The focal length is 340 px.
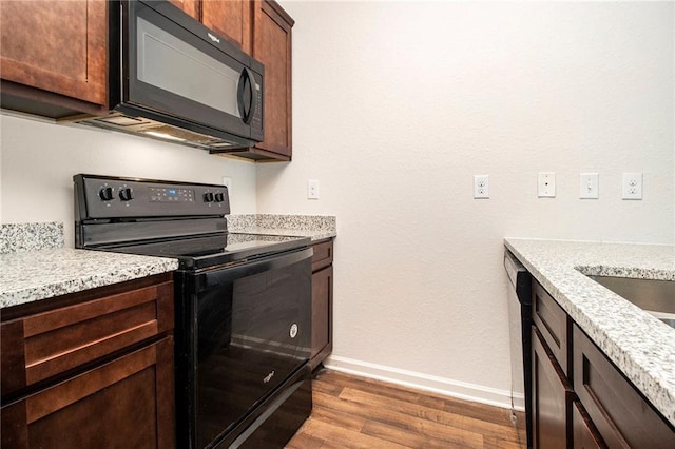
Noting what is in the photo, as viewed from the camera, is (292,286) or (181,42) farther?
(292,286)

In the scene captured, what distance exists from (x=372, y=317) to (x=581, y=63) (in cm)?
169

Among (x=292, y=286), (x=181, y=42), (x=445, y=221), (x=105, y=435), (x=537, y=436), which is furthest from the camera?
(x=445, y=221)

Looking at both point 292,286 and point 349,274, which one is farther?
point 349,274

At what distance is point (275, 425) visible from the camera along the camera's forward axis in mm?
1411

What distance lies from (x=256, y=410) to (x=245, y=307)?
16.3 inches

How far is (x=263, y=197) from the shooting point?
2328mm

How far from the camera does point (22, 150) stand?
3.80 ft

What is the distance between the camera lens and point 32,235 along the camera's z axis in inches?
45.7

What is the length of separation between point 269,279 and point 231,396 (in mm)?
426

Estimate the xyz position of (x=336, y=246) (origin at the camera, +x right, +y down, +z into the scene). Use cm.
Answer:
(0, 13, 212)

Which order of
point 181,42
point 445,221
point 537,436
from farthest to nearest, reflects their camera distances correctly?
point 445,221, point 181,42, point 537,436

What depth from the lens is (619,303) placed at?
24.6 inches

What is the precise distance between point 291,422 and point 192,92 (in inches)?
57.7

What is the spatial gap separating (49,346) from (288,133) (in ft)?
5.55

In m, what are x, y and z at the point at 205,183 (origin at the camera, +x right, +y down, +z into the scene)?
(-0.72, -0.22, 1.86)

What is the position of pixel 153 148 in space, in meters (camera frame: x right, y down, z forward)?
(-0.87, -0.36, 1.62)

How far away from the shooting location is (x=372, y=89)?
201 centimetres

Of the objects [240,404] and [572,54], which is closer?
[240,404]

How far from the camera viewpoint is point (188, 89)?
52.4 inches

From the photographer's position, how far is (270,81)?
1.96 meters

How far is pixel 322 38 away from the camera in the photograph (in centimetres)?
212

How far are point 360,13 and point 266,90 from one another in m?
0.73
